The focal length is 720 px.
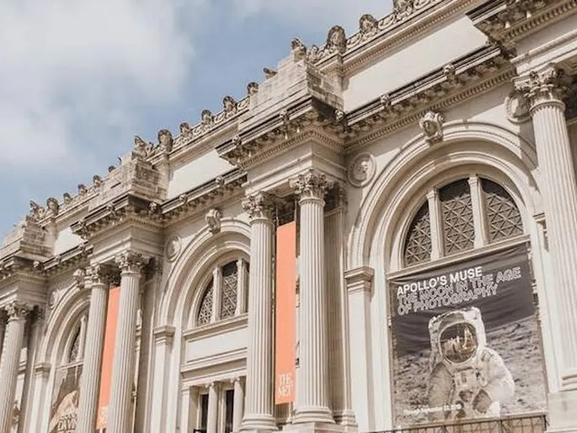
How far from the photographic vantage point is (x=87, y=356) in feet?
81.7

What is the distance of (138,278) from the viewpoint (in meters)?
24.7

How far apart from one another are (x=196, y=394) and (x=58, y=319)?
32.7ft

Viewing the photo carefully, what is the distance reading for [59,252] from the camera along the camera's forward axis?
3161cm

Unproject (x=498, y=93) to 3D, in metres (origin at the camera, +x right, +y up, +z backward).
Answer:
(4.91, 2.86, -16.83)

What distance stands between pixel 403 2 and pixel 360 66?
6.87 ft

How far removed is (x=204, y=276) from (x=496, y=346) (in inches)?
449

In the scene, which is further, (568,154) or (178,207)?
(178,207)

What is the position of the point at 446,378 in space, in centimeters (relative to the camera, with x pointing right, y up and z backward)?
(353, -362, -1609)

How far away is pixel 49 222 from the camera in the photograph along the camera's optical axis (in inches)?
1275

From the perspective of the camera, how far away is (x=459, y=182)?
1767cm

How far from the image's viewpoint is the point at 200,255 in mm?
24267

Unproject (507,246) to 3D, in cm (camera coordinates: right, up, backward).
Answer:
(481, -65, -1580)

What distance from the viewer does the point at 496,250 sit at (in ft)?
52.4

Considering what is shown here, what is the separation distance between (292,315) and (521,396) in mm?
6189

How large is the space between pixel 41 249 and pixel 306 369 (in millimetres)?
18327

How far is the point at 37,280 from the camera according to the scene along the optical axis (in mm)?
31097

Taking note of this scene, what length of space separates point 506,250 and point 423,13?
23.7 ft

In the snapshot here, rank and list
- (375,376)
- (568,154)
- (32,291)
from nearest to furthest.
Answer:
(568,154), (375,376), (32,291)

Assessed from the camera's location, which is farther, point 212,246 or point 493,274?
point 212,246

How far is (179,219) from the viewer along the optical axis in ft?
82.4

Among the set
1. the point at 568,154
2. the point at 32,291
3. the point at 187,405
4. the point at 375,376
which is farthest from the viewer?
the point at 32,291
